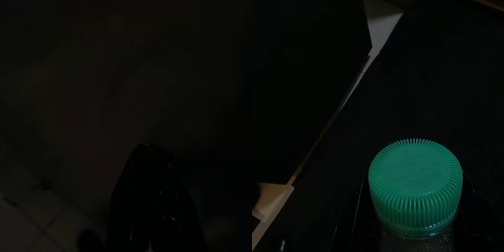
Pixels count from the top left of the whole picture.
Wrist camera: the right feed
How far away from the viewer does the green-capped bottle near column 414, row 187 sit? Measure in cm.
6.7 centimetres

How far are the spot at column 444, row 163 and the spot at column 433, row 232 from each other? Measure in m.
0.022 metres

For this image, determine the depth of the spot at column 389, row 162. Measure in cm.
7.7 centimetres

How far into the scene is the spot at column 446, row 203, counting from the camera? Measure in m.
0.065 metres

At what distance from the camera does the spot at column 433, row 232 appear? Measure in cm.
6.8 centimetres

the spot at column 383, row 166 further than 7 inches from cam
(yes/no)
no

